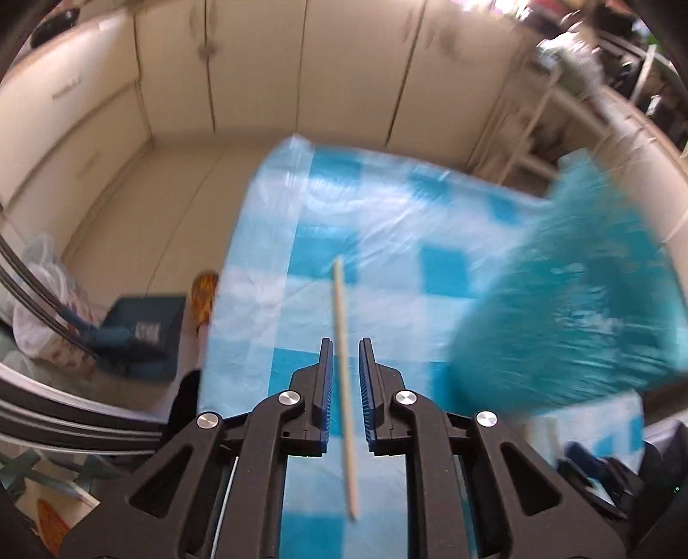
[request] Is the separation between the dark blue dustpan @ (x=142, y=331) and the camera under 32 cm? Reply YES or NO.
[reply] NO
[request] What's the depth to the pale chopstick @ (x=344, y=382)?
[reply] about 17.5 cm
[request] Estimate depth: the surface at (x=346, y=387).
[reply] about 17.4 cm
